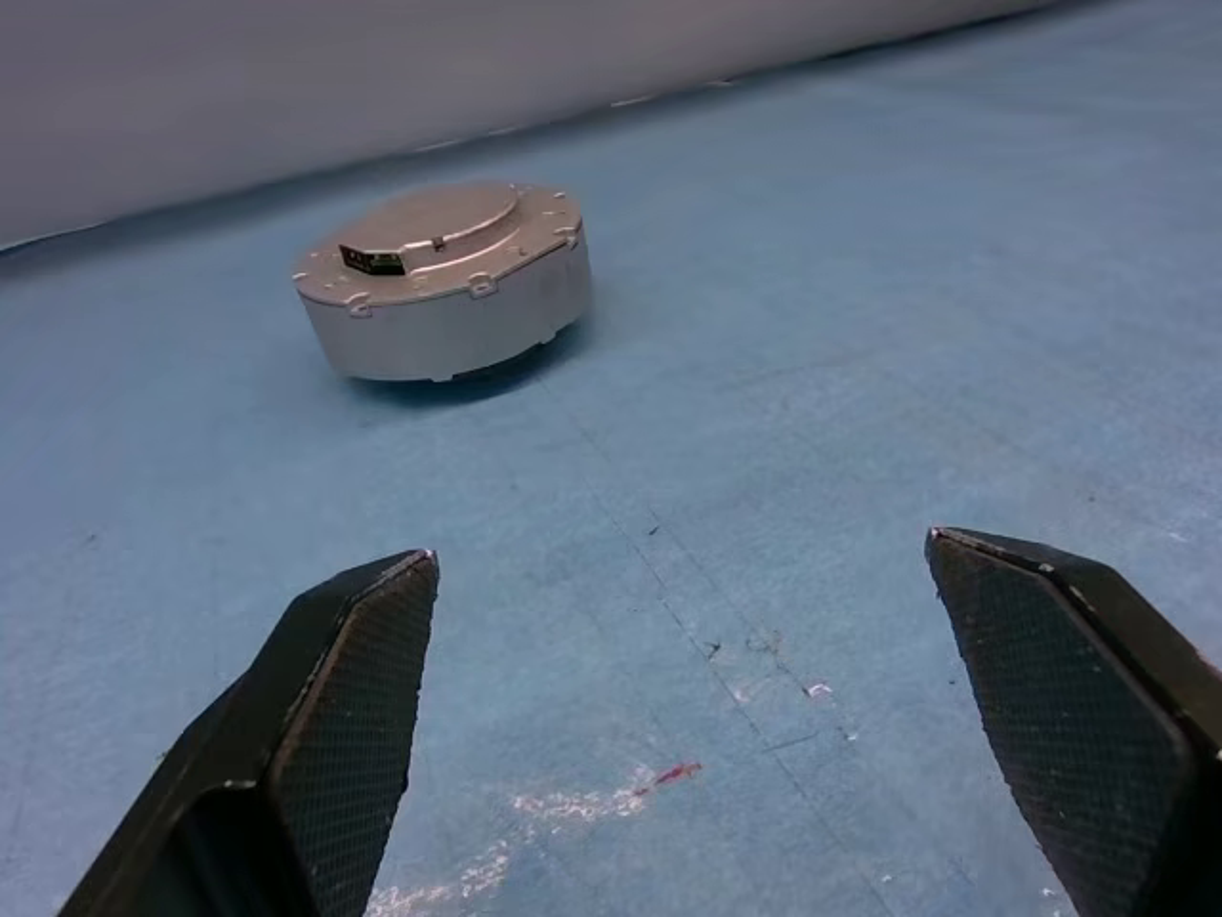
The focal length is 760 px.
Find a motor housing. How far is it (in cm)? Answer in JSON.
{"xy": [443, 281], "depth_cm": 23.8}
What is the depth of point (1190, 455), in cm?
19.3
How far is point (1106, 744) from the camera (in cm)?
6.8
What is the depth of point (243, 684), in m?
0.07
